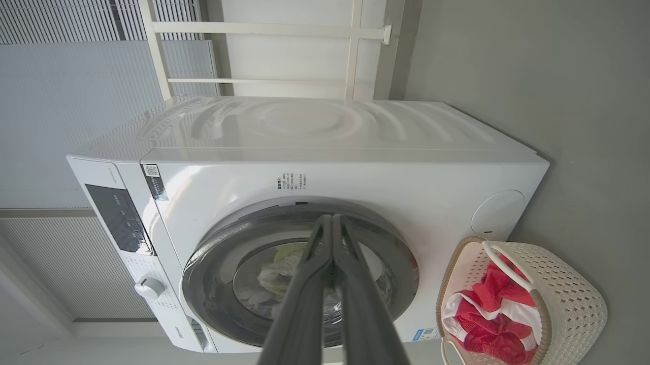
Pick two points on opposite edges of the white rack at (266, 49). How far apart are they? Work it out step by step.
Physical span ≈ 75.1 cm
Edges: (150, 49), (357, 49)
Apparent span = 357 - 150 = 207 px
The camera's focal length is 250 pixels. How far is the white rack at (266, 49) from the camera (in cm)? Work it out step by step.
Distance from the camera = focal length * physical span / apparent span = 250 * 75.1 / 207 = 90.7 cm
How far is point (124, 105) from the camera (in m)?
1.004
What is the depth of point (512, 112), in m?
0.486
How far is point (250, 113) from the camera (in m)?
0.571
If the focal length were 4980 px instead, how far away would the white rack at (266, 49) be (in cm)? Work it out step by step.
Distance from the camera = focal length * physical span / apparent span = 4980 * 75.1 / 207 = 1806.8 cm
